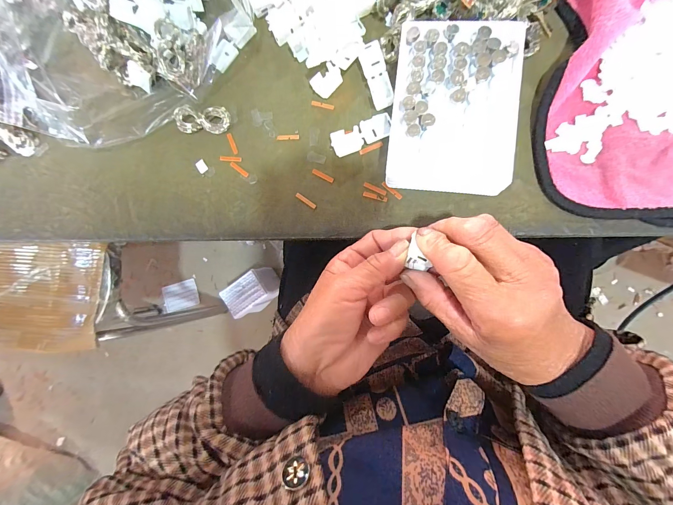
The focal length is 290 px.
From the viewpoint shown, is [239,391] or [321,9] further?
[321,9]

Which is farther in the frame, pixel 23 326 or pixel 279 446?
pixel 23 326

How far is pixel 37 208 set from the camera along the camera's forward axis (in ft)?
1.000

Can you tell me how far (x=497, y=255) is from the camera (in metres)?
0.169

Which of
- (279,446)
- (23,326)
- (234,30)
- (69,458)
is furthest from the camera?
(69,458)

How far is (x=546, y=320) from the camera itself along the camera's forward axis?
0.163m

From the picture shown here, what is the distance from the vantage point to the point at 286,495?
0.543 feet

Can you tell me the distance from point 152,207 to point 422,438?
310 millimetres

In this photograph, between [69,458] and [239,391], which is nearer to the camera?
[239,391]

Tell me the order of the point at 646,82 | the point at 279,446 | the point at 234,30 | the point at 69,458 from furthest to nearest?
the point at 69,458, the point at 234,30, the point at 646,82, the point at 279,446

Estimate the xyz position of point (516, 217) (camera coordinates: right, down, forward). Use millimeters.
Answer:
(153, -30, 245)

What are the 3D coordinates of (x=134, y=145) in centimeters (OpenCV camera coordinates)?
(-20.6, -10.9, 29.4)

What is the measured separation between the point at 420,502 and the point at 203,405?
0.161 m

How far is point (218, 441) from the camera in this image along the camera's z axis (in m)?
0.208

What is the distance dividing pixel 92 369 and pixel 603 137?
1.472 m

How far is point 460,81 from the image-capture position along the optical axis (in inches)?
8.97

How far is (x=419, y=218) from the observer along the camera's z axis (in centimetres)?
25.5

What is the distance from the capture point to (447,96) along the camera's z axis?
229 mm

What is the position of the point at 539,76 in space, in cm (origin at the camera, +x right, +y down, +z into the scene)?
(17.6, -15.3, 25.0)

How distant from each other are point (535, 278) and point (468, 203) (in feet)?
0.340

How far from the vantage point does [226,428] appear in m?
0.220

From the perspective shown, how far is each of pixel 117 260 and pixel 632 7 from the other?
782 mm

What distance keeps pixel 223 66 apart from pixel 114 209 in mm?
180
